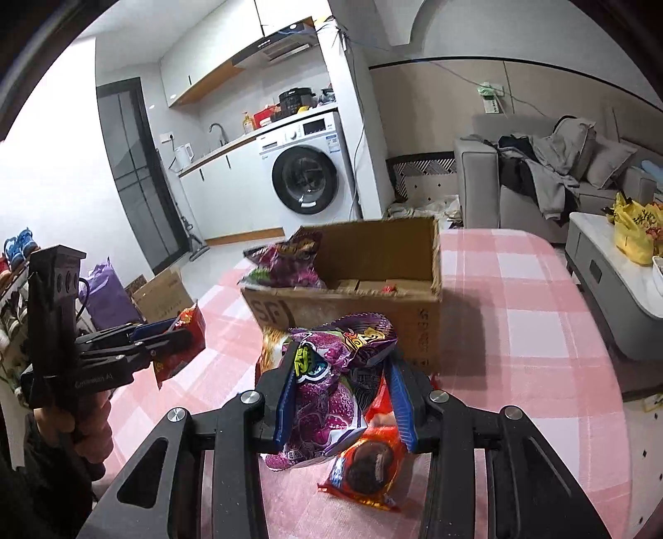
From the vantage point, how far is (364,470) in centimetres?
17.6

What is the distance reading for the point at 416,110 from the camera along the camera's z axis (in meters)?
2.01

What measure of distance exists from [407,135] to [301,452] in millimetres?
2735

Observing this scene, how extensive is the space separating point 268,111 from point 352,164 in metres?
1.30

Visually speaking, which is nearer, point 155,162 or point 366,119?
point 366,119

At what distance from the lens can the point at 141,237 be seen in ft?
7.29

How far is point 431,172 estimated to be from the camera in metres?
2.29

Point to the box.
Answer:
(365, 290)

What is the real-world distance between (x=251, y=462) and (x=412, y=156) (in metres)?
2.69

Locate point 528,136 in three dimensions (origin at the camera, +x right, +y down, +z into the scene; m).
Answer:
(1.521, -1.232, 1.393)

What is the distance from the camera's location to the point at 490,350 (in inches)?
11.12

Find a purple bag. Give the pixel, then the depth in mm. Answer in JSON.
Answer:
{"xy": [323, 398], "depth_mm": 95}

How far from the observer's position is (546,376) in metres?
0.22

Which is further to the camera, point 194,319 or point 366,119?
point 366,119

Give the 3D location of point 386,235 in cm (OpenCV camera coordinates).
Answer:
(6.9, -8.0, 39.1)

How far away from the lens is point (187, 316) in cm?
18.7

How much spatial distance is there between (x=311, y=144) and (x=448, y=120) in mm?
1418

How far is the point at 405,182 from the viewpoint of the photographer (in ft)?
8.01
